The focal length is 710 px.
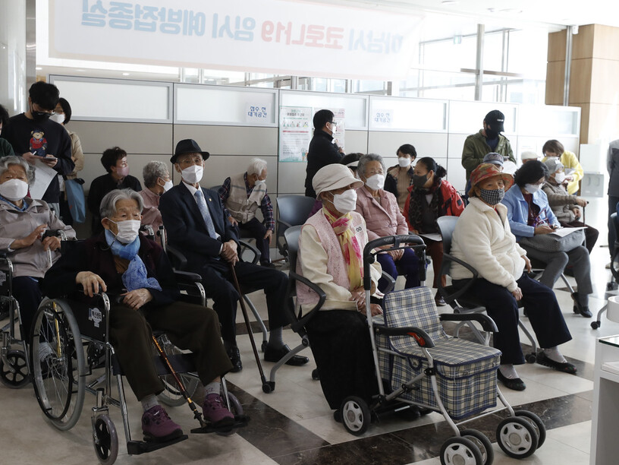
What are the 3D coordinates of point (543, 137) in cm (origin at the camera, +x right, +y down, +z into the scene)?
(307, -124, 941)

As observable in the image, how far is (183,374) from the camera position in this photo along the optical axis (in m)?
3.04

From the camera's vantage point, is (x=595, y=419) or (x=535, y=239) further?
(x=535, y=239)

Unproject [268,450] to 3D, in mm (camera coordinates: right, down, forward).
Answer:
(-166, 873, 2840)

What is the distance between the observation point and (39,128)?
15.4ft

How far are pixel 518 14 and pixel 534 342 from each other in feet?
21.1

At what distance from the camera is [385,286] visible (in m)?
4.00

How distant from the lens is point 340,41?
735 centimetres

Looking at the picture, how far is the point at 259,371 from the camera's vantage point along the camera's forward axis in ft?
12.4

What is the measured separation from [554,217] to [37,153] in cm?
359

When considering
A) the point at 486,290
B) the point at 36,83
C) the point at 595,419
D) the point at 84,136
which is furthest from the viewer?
the point at 84,136

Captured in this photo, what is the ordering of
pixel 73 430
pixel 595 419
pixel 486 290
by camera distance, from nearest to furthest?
pixel 595 419, pixel 73 430, pixel 486 290

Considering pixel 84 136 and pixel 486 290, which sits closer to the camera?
pixel 486 290

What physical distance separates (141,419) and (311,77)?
16.9 ft

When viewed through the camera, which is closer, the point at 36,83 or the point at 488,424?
the point at 488,424

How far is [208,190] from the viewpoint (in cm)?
405

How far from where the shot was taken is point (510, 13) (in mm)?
9276

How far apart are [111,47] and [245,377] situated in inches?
143

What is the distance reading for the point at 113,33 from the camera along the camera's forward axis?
6.11 m

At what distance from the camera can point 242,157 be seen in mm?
7054

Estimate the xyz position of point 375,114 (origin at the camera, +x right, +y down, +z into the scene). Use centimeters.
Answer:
(72, -130, 786)

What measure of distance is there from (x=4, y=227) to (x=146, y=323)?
1285mm

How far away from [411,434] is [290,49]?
4.89 metres
